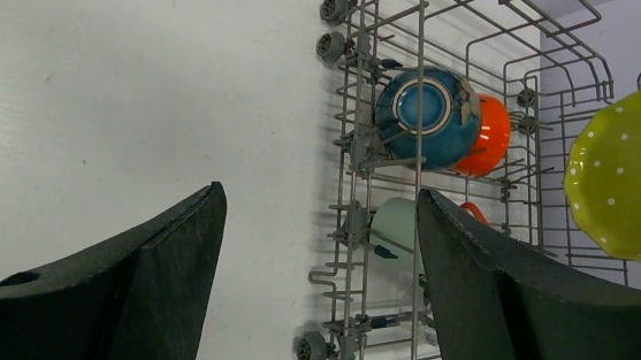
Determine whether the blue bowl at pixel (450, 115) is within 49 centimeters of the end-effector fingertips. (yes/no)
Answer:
Yes
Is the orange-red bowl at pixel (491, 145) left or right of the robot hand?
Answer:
right
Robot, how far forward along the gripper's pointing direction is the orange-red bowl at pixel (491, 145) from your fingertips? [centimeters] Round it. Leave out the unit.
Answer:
26
